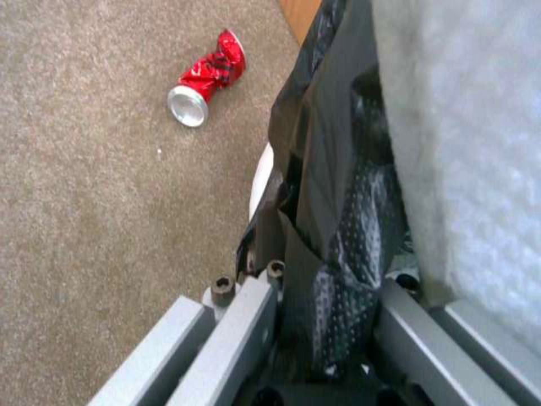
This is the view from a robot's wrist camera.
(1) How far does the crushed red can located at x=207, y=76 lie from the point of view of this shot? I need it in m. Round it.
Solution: 0.38 m
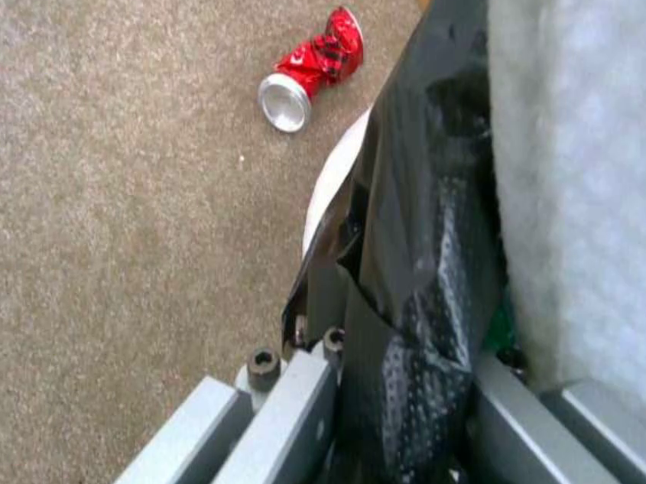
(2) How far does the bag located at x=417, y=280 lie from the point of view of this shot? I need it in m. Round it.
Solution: 0.07 m
